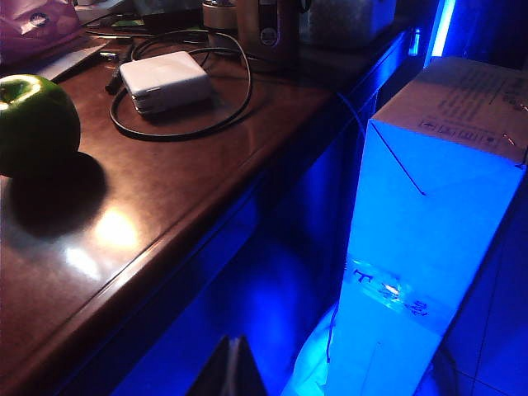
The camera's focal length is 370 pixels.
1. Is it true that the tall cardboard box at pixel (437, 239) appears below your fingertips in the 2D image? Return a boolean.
False.
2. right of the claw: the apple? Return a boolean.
False
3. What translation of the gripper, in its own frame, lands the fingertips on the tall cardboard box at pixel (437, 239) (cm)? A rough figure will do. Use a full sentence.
In the tool frame, the offset from the fingertips to the tall cardboard box at pixel (437, 239) is 15 centimetres to the right, 12 centimetres down and 20 centimetres forward.
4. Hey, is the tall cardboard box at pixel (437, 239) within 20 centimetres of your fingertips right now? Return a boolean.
False
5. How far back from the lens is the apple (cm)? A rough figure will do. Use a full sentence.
Judging by eye, the apple is 28 centimetres from the camera.
